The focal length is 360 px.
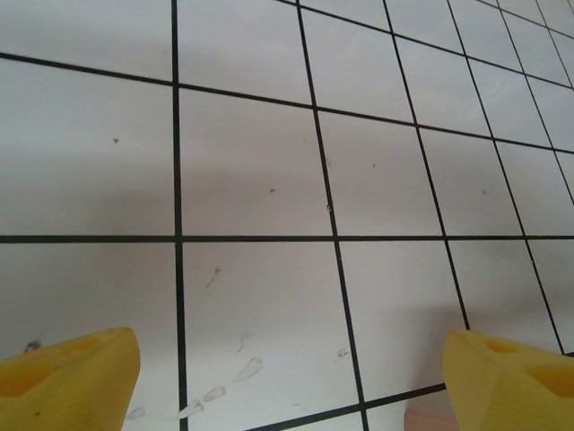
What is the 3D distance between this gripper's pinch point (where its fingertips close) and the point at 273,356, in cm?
10.7

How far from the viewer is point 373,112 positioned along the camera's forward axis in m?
0.29

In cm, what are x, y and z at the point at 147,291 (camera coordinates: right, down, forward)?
(-6.9, 3.7, 17.7)

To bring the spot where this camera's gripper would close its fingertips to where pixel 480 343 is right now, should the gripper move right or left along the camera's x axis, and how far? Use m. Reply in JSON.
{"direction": "right", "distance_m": 0.043}

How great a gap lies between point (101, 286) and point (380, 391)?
0.546 ft

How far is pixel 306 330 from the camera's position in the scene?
0.20 meters

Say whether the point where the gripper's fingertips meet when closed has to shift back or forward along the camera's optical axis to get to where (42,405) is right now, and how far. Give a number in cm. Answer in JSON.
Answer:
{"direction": "back", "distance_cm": 3.4}

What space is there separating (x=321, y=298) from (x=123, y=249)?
0.376ft

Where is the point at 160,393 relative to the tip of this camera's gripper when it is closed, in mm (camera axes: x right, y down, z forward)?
(-60, 48, 71)

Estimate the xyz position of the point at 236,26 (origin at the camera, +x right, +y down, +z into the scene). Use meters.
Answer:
(-0.036, -0.139, 0.258)

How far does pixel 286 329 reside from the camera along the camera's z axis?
20.0cm

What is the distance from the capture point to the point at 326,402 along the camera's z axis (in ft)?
0.64

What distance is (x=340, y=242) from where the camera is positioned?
23.3 centimetres

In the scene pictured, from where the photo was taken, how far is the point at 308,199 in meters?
0.23

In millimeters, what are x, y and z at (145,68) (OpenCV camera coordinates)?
(-86, -91, 217)

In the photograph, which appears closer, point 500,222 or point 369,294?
point 369,294

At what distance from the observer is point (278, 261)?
21.1cm

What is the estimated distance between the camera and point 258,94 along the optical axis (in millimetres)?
246

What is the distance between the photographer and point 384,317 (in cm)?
22.8

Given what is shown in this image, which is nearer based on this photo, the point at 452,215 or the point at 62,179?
the point at 62,179

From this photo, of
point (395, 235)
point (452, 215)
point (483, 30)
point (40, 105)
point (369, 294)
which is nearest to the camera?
point (40, 105)

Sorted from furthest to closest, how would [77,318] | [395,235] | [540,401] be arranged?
[395,235]
[77,318]
[540,401]

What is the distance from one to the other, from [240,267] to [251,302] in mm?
20

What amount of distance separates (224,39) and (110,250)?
0.17 metres

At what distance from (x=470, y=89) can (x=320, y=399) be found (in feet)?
1.08

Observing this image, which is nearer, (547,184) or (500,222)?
(500,222)

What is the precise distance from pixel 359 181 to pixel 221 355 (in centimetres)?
15.0
